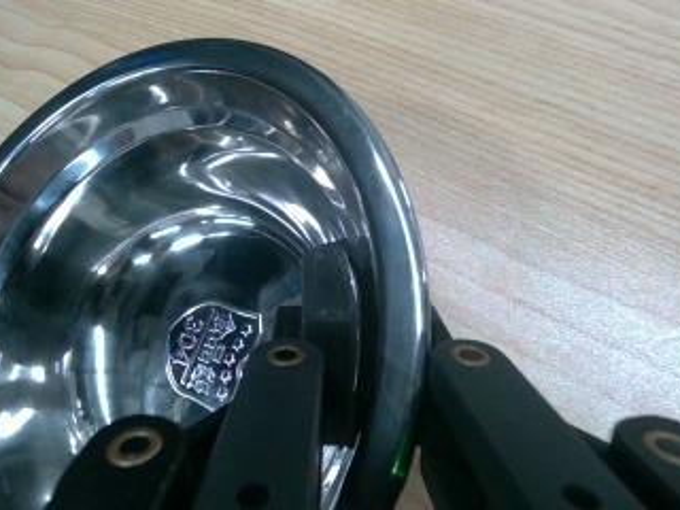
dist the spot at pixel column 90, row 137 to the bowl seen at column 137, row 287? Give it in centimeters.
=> Approximately 4.3 centimeters.
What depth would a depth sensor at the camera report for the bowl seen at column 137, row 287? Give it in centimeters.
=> Approximately 12.9 centimeters.
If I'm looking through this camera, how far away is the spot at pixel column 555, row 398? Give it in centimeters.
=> Around 10.6 centimeters.
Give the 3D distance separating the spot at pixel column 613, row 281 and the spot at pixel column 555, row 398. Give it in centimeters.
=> roughly 3.1 centimeters
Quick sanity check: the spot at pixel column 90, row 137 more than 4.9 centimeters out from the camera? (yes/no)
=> Yes
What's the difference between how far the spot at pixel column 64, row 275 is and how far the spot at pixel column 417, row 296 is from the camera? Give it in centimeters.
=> About 5.3 centimeters further away.
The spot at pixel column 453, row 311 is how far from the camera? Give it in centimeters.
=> The camera is 11.9 centimeters from the spot at pixel column 453, row 311.
